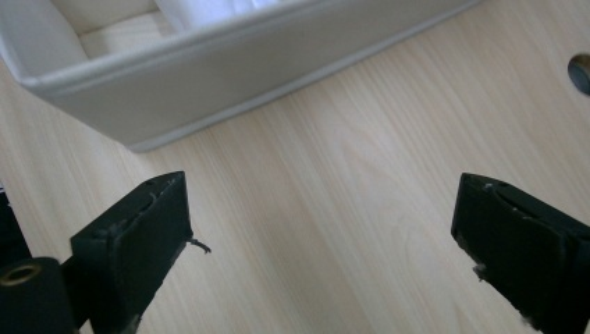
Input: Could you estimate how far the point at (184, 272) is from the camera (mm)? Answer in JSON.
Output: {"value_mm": 221}
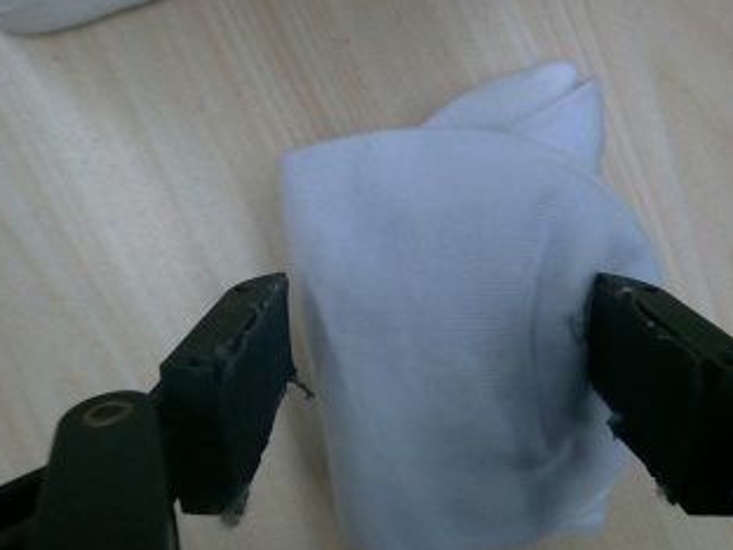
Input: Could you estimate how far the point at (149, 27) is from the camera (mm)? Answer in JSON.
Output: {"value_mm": 128}
